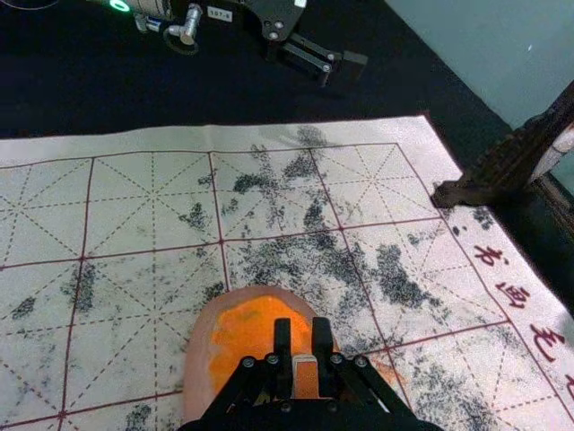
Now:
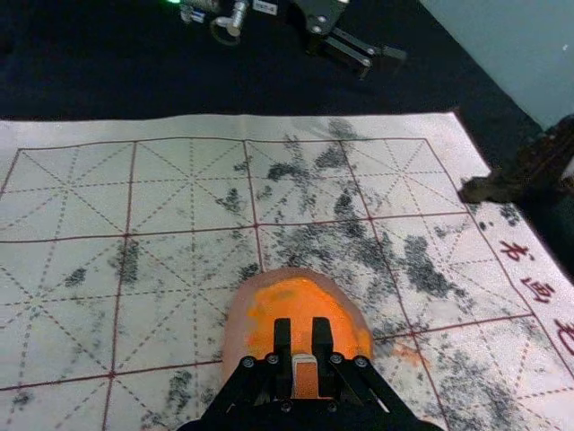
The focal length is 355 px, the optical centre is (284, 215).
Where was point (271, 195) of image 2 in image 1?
[237, 208]
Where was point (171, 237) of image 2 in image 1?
[131, 258]
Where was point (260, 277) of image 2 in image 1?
[225, 296]
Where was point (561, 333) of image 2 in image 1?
[538, 339]
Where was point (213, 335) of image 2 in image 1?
[174, 363]
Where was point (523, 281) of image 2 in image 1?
[498, 286]
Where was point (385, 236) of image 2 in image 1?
[356, 246]
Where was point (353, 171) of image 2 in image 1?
[323, 179]
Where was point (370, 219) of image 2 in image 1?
[341, 229]
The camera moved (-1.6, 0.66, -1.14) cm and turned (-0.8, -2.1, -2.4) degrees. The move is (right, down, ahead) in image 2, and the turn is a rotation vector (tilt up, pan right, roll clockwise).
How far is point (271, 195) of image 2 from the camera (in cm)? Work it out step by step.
Match in image 1: (237, 208)
Lens distortion: small
Without the rotation = (237, 208) rotated by (0.8, 2.1, 2.4) degrees = (251, 201)
Shift in x = 251 − 271 = -20 px
Pixels from centre = 251 − 284 = -33 px
Depth = (focal length × move right − pixels from centre × move ahead) ÷ shift = (355 × (-1.6) − (-33) × (-1.14)) ÷ (-20) = (-568 − 37.62) ÷ (-20) = -605.62 ÷ (-20) = 30.3 cm
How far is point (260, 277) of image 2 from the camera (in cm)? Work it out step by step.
Match in image 1: (225, 296)
Lens distortion: small
Without the rotation = (225, 296) rotated by (0.8, 2.1, 2.4) degrees = (235, 288)
Shift in x = 235 − 260 = -25 px
Pixels from centre = 235 − 284 = -49 px
Depth = (focal length × move right − pixels from centre × move ahead) ÷ shift = (355 × (-1.6) − (-49) × (-1.14)) ÷ (-25) = (-568 − 55.86) ÷ (-25) = -623.86 ÷ (-25) = 25.0 cm
